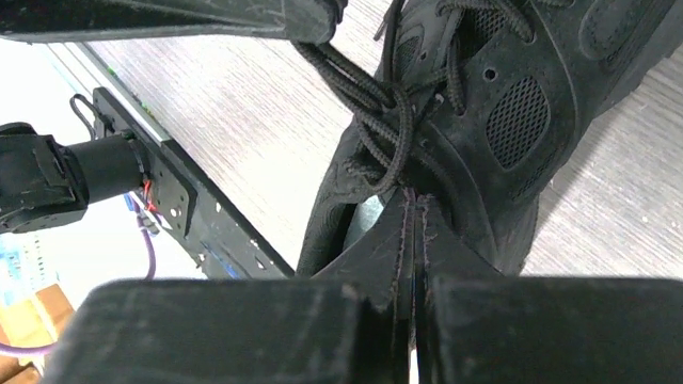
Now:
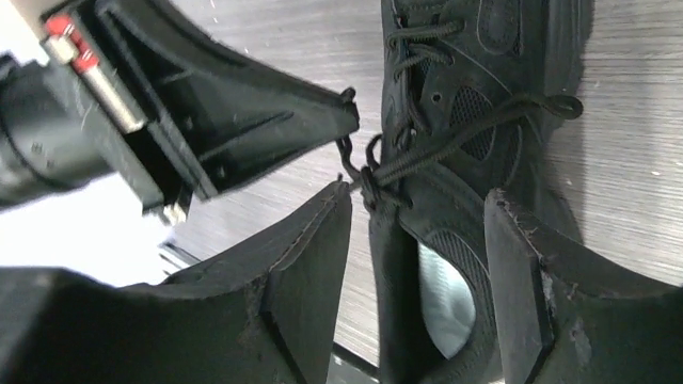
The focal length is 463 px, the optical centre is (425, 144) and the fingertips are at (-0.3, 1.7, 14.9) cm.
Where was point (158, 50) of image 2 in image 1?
out of view
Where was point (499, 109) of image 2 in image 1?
[555, 123]
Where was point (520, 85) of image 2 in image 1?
[590, 105]
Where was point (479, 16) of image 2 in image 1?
[597, 1]
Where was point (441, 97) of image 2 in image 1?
[496, 76]
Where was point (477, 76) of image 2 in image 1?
[552, 72]
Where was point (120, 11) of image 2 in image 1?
out of view
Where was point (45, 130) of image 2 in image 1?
out of view
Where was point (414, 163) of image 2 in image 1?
[427, 138]
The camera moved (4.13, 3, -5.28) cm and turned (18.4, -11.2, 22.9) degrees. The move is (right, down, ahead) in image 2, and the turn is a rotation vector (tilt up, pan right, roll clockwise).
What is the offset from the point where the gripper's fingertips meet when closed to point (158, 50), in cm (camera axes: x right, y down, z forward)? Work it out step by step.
In image 1: out of view, so can't triangulate
Depth ≈ 18.4 cm
Right of the camera = (x − centre x) × depth / focal length = (158 − 425) × 18.4 / 463 = -10.6 cm
Down from the camera = (y − centre y) × depth / focal length = (50 − 144) × 18.4 / 463 = -3.7 cm
From the fingertips = (right, down, depth) − fingertips = (-10.6, -3.7, 18.4) − (-0.3, 1.7, 14.9) = (-10.3, -5.4, 3.5) cm
Between the fingers? no
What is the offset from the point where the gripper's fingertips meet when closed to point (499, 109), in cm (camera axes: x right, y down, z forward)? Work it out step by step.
In image 1: (555, 123)
Lens distortion: small
Without the rotation = (555, 123) rotated by (-18.4, 11.2, -22.9) degrees = (672, 201)
Parallax in x = 672 − 499 = 173 px
Pixels from centre = 672 − 425 = 247 px
Depth = (focal length × move right − pixels from centre × move ahead) / parallax = (463 × 4.13 − 247 × (-5.28)) / 173 = (1912.19 − (-1304.16)) / 173 = 3216.35 / 173 = 18.6 cm
Right of the camera = (x − centre x) × depth / focal length = (499 − 425) × 18.6 / 463 = 3.0 cm
Down from the camera = (y − centre y) × depth / focal length = (109 − 144) × 18.6 / 463 = -1.4 cm
From the fingertips = (right, down, depth) − fingertips = (3.0, -1.4, 18.6) − (-0.3, 1.7, 14.9) = (3.3, -3.1, 3.7) cm
Between the fingers? no
